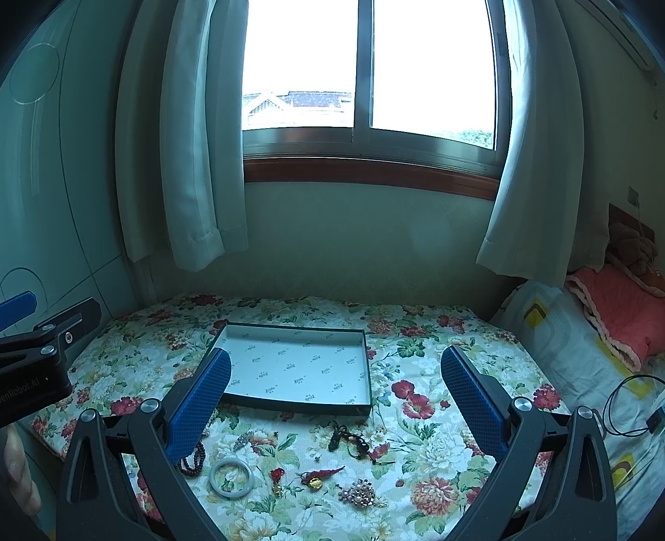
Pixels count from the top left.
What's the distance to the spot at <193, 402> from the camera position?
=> 8 centimetres.
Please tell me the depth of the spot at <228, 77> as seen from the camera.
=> 50 centimetres.
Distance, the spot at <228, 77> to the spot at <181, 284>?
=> 71 centimetres.
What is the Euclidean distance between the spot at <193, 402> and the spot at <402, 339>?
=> 58 centimetres.
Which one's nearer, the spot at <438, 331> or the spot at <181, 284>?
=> The spot at <438, 331>.
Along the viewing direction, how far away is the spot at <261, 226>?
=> 76 centimetres.
